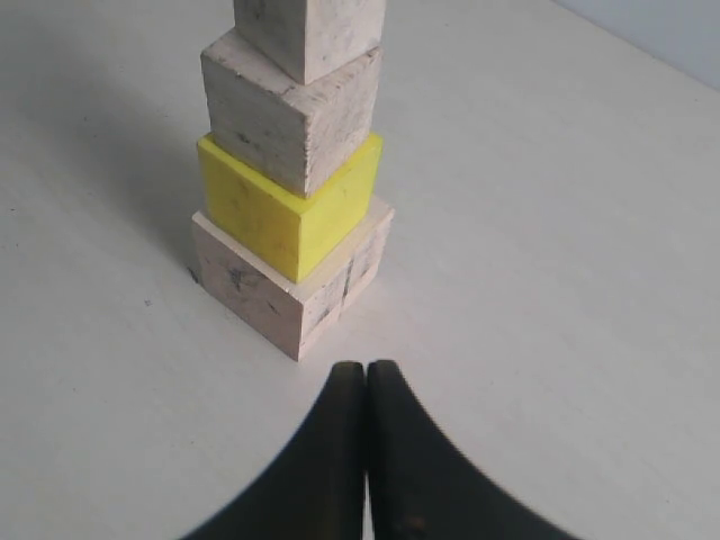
Can you estimate how far the spot at pixel (63,174) is from the spot at pixel (322,27) (millimetres)? Number only. 288
How far away does the spot at pixel (547,116) sit from the point where this was shot (millimetres)? Number only. 495
Relative to the camera, is the spot at pixel (63,174) farther off than the spot at pixel (322,27)? yes
Which would the camera see as farther away: the spot at pixel (615,305) or the spot at pixel (129,502)? spot at pixel (615,305)
